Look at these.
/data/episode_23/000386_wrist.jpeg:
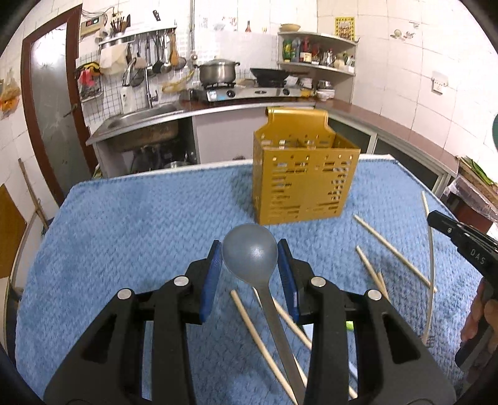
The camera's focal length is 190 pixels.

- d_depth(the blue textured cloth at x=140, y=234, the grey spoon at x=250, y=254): 16.8 centimeters
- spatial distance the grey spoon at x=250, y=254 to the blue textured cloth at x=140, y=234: 24.8 centimeters
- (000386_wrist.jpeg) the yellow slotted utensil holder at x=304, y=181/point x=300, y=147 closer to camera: the yellow slotted utensil holder at x=304, y=181
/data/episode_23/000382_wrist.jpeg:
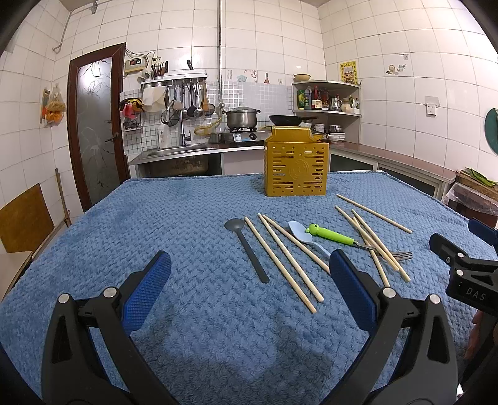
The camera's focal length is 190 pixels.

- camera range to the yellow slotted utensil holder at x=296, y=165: 43.6 centimeters
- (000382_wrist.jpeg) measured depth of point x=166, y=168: 122.0 centimeters
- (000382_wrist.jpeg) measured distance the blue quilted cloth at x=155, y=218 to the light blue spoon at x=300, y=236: 28.3 centimeters
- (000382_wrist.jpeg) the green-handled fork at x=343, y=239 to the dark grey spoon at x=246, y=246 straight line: 15.1 centimeters
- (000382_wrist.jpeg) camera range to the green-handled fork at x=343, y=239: 27.1 centimeters
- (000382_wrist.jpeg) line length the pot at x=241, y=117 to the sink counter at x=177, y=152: 56.9 centimeters
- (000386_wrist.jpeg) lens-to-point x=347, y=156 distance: 24.8 centimeters
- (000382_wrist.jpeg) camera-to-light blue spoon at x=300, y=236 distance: 29.1 centimeters
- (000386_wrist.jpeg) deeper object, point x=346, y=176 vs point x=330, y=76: point x=330, y=76
